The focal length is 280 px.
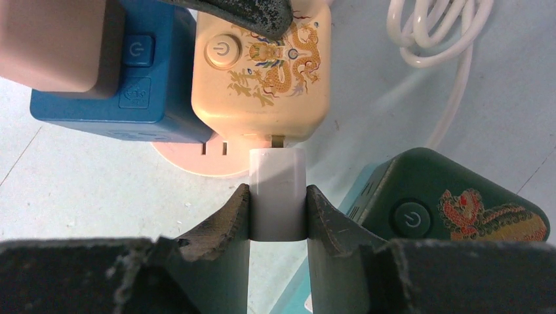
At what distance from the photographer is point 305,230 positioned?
4.93 inches

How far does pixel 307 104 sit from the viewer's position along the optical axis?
0.112m

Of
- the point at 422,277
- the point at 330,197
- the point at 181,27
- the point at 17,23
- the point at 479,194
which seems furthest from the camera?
the point at 330,197

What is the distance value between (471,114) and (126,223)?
0.251 meters

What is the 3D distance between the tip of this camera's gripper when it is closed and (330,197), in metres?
0.054

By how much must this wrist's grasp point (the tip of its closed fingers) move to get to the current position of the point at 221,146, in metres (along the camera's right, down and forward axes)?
(-0.040, -0.025, 0.045)

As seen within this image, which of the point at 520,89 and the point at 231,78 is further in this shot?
the point at 520,89

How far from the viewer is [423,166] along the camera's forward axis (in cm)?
10.4

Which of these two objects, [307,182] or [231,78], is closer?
[231,78]

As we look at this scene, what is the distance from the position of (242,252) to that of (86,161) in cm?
15.6

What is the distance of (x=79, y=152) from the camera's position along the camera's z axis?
0.204 metres

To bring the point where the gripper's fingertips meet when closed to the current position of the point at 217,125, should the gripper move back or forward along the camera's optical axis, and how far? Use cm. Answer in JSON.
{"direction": "back", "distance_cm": 3.0}

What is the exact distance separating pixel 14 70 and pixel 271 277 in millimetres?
165

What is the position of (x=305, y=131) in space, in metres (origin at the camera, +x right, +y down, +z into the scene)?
(0.011, -0.011, 0.122)

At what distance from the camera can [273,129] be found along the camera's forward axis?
0.120 meters

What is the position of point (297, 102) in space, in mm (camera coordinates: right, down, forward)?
(7, -22, 112)

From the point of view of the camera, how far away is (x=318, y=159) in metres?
0.194

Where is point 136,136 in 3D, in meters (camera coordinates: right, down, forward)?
(-0.080, -0.012, 0.156)

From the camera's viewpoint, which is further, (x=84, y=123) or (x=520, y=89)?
(x=520, y=89)

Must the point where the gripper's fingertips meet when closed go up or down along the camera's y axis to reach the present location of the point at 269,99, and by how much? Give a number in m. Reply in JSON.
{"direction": "up", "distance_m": 0.041}

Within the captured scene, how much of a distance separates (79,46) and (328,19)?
0.298 ft

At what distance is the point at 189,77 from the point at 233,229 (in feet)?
0.246

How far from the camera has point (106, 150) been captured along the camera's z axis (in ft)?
0.665

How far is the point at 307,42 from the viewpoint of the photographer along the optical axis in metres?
0.112

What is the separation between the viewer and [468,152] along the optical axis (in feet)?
0.620

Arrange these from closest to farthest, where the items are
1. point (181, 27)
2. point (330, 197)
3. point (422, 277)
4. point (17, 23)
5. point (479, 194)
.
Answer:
1. point (422, 277)
2. point (17, 23)
3. point (479, 194)
4. point (181, 27)
5. point (330, 197)

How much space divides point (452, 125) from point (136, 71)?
7.61 inches
